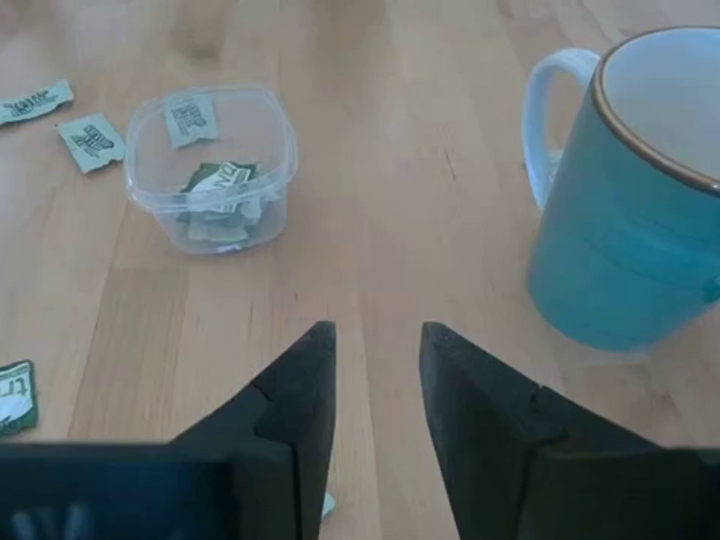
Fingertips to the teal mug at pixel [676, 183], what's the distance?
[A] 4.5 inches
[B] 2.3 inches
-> A
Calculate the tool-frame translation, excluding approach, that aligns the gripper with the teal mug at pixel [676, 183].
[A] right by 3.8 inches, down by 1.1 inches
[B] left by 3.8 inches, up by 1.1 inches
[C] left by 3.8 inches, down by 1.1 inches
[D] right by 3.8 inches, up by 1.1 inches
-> D
